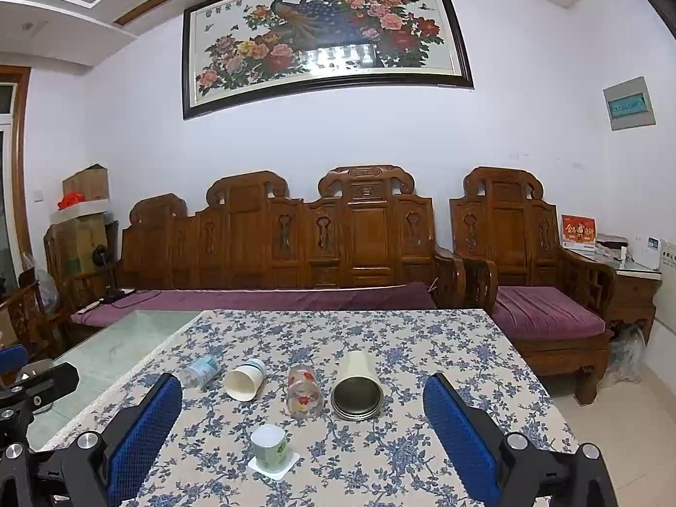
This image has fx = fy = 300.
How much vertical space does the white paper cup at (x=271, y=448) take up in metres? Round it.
0.06m.

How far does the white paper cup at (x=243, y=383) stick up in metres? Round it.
0.06m.

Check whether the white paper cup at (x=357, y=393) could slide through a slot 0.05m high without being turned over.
Nope.

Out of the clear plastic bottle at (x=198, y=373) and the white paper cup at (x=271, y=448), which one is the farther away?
The clear plastic bottle.

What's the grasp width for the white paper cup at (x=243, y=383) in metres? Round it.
0.07m.

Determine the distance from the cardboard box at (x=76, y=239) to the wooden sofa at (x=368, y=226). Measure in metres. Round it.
1.93m.

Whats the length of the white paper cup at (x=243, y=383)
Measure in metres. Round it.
0.09m.

